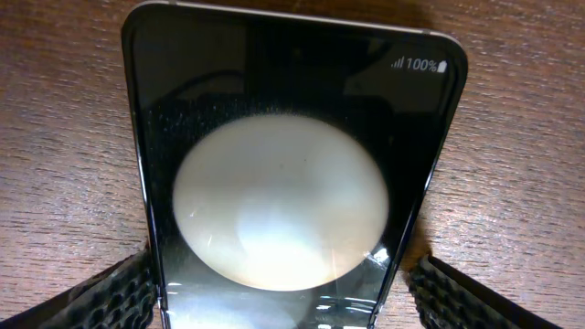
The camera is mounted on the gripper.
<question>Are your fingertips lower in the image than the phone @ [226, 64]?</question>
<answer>yes</answer>
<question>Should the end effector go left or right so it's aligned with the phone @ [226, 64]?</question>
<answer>left</answer>
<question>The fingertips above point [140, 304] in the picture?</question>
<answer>yes</answer>
